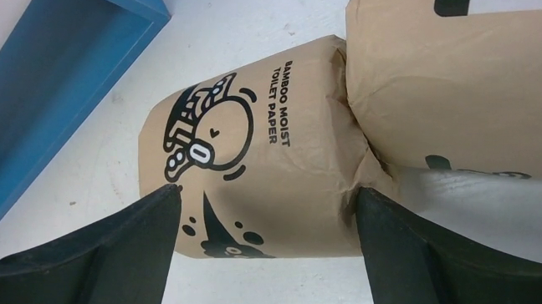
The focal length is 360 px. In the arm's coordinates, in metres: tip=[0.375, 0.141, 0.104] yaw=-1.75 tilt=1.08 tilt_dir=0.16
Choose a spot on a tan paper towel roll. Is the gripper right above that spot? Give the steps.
Tan paper towel roll: pixel (252, 137)
Where the gripper would land: (268, 193)
Offset right in the image ≈ -0.006 m
Offset up in the image ≈ 0.023 m
Image right, in the arm's axes = (cos(yaw), sin(yaw)) = (cos(-1.75), sin(-1.75)) = (-0.178, -0.984)
Image up, in the arm's axes = (-sin(yaw), cos(yaw)) = (0.984, -0.178)
Move = offset right × image right + offset up × image up = -0.006 × (-0.178, -0.984) + 0.023 × (0.984, -0.178) = (0.024, 0.002) m
Goal = tip + move = (0.375, 0.141) + (0.024, 0.002) = (0.399, 0.143) m
Length of the move = √(0.024² + 0.002²) = 0.024 m
Lined up (within 0.02 m)? 0.024 ≥ 0.02, so no
